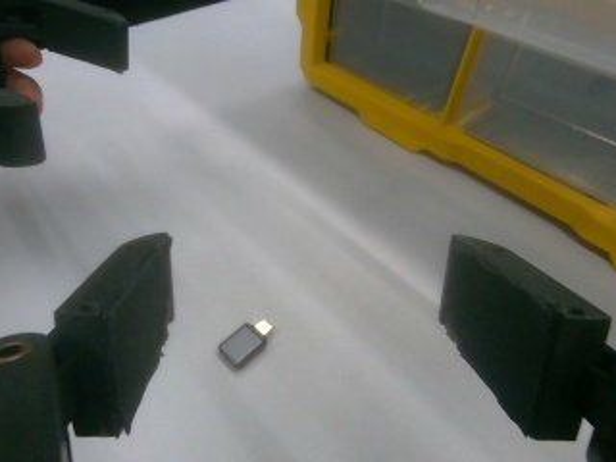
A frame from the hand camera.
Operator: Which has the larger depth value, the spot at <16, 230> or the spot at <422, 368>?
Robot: the spot at <16, 230>
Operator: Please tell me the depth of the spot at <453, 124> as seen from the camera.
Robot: 29.6 cm
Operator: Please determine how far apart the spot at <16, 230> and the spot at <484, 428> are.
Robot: 26.8 cm
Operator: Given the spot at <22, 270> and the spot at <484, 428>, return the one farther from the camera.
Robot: the spot at <22, 270>
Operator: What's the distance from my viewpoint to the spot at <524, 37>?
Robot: 16.2 cm
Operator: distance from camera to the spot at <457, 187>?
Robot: 29.1 cm
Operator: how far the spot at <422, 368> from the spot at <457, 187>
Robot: 13.8 cm
